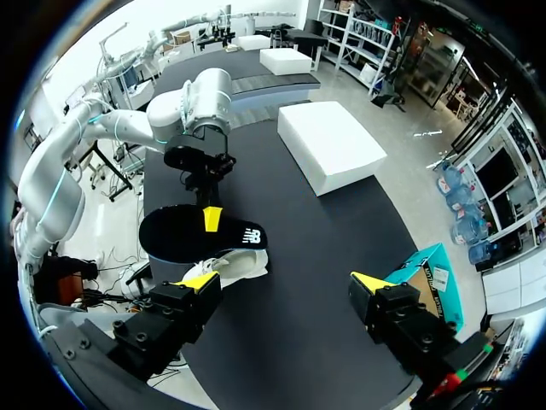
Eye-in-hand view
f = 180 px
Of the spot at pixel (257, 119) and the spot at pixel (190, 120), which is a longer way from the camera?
spot at pixel (257, 119)
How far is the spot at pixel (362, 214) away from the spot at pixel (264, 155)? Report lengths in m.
0.456
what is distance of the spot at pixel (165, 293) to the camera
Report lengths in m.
0.064
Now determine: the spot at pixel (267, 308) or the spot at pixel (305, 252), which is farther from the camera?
spot at pixel (305, 252)
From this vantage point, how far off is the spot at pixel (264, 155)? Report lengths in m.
0.716
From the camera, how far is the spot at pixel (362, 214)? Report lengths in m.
0.643
